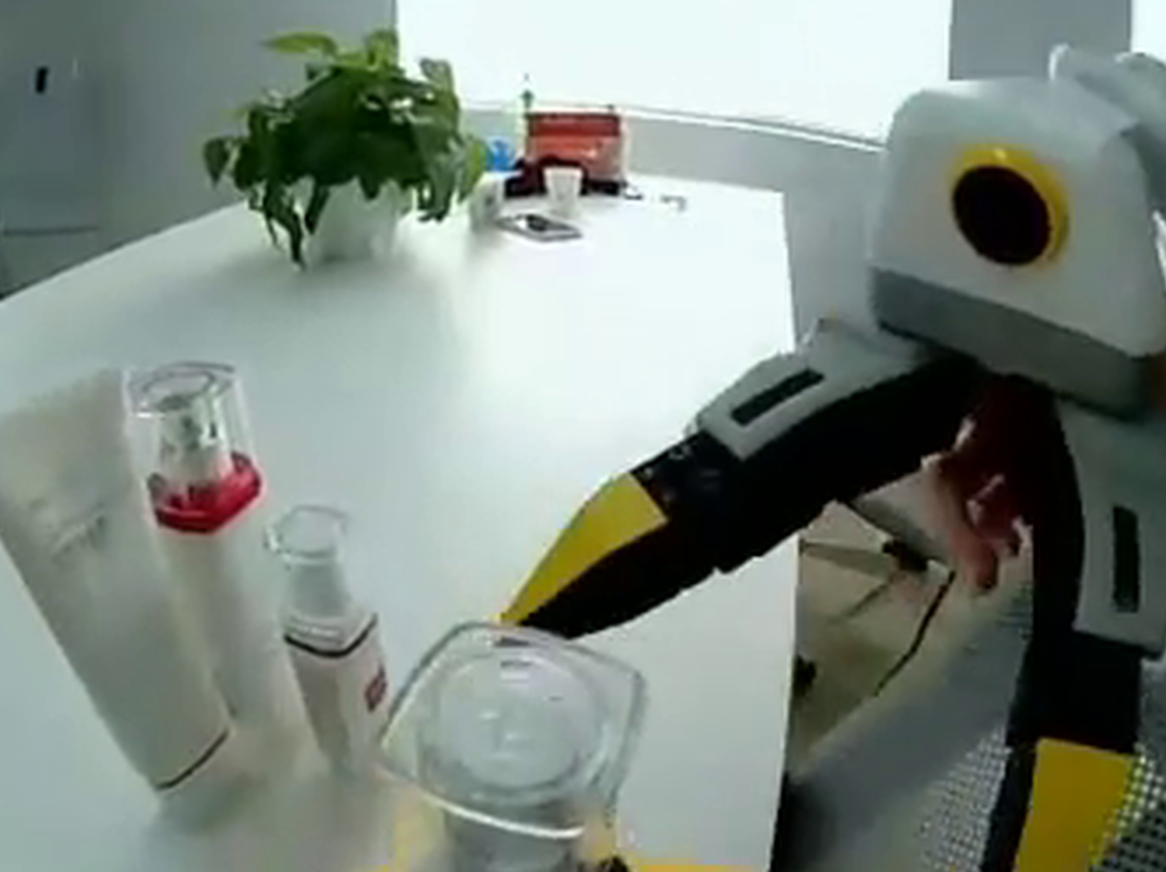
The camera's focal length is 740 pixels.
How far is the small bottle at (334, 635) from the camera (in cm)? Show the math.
True size ~ 3.1 cm
Opposite edges: (290, 647), (375, 625)
Apparent size = sqrt((375 - 290)**2 + (647 - 625)**2) = 88 px
Distance = focal length * true size / apparent size = 740 * 3.1 / 88 = 26.1 cm
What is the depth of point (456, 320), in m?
0.768
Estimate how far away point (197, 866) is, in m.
0.261
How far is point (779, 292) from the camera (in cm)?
87.4
